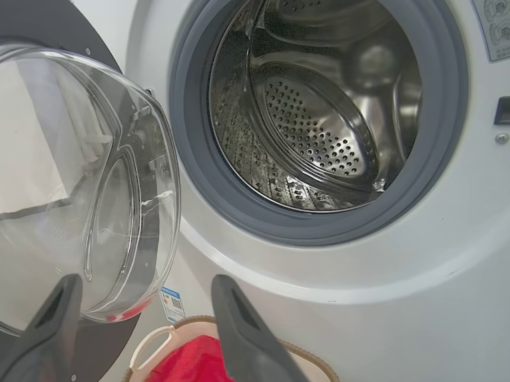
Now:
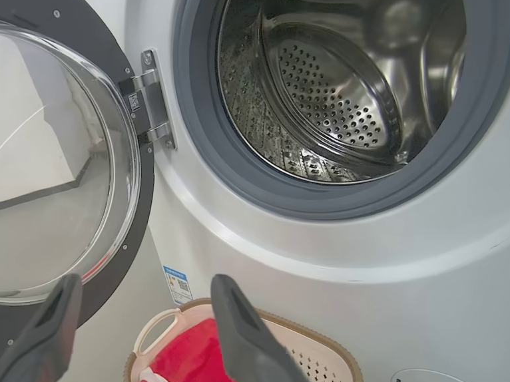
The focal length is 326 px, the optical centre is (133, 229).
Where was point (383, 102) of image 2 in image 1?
[361, 135]
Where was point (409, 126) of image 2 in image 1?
[385, 156]
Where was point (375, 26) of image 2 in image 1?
[352, 68]
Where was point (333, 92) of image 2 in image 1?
[316, 124]
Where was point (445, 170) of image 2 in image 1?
[410, 203]
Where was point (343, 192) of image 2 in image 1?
[324, 220]
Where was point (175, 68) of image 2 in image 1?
[171, 100]
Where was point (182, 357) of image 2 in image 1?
[175, 372]
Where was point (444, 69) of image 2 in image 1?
[414, 108]
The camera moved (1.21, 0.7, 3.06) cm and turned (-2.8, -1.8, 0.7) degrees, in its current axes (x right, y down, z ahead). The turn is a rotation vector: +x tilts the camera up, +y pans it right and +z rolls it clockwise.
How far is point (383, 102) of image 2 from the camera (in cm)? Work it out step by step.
Match in image 1: (361, 135)
Lens distortion: too large to triangulate
Depth by eye ~ 54.0 cm
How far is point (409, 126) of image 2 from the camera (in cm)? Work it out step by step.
Match in image 1: (385, 156)
Lens distortion: too large to triangulate
Depth by eye ~ 53.8 cm
